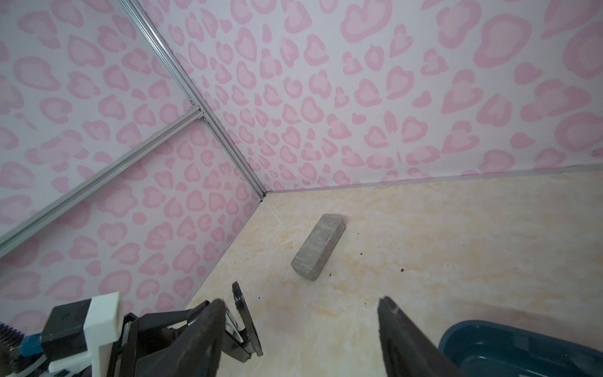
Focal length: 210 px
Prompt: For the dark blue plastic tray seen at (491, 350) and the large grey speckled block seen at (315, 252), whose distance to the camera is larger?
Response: The large grey speckled block.

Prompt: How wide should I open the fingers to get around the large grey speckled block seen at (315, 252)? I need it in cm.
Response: 6.9cm.

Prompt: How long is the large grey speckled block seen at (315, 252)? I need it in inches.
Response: 6.5in.

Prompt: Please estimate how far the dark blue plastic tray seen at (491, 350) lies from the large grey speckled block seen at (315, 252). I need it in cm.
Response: 31.2cm.

